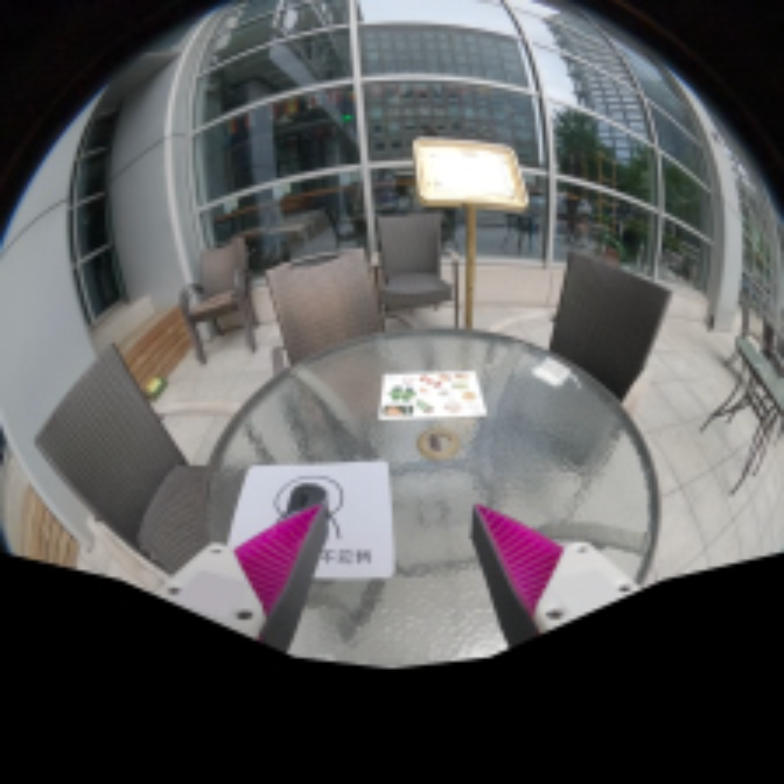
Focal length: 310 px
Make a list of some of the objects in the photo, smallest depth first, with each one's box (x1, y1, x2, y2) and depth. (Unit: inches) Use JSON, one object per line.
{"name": "white square sign", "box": [228, 462, 396, 581], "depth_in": 18.4}
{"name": "black metal table", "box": [210, 329, 658, 665], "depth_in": 18.9}
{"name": "white card with pictures", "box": [378, 371, 486, 420], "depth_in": 26.2}
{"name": "gold sign stand", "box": [413, 136, 528, 329], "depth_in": 36.5}
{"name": "brown wicker chair", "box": [550, 252, 672, 399], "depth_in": 40.0}
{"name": "brown wicker chair", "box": [266, 248, 385, 364], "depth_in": 55.3}
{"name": "wooden bench", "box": [119, 308, 192, 388], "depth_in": 90.6}
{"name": "brown wicker chair", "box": [378, 214, 452, 312], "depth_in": 93.8}
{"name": "brown wicker chair", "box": [178, 234, 259, 364], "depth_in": 101.2}

